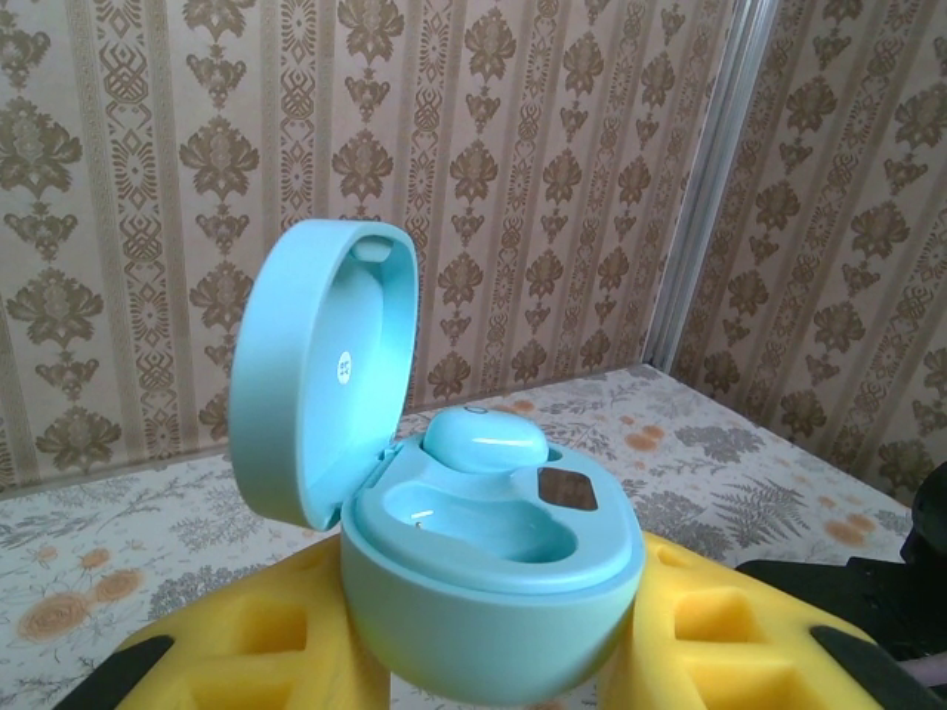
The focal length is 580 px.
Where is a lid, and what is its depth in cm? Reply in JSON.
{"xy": [323, 354], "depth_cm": 8.5}
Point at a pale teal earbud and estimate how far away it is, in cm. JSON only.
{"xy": [475, 440], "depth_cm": 9.1}
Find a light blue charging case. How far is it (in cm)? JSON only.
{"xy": [491, 576], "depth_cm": 5.8}
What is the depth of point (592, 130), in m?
0.762
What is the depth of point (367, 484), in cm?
7.8
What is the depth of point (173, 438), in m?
0.614
